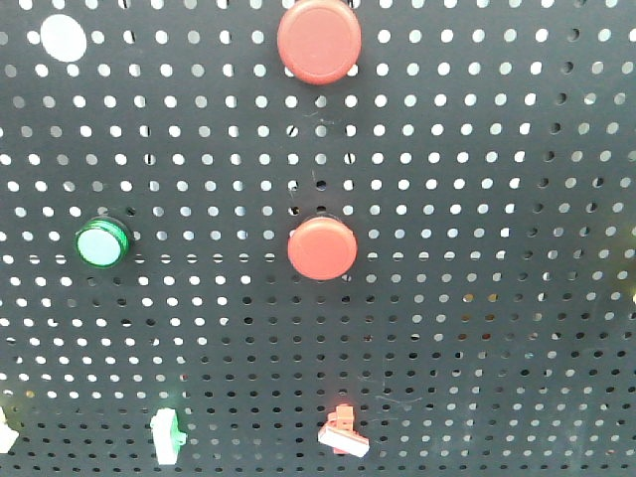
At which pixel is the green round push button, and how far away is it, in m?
(100, 242), 0.281 m
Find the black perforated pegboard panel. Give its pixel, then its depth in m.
(218, 258), 0.299 m
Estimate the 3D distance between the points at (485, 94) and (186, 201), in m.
0.175
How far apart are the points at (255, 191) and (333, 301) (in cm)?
8.8
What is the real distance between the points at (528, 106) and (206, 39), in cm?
17.3
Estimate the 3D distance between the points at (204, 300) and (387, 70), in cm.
17.7
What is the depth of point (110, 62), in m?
0.250
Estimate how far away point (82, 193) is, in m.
0.282
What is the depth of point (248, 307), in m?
0.316
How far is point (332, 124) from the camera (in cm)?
26.4
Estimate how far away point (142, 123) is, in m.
0.263
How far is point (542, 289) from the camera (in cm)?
31.6
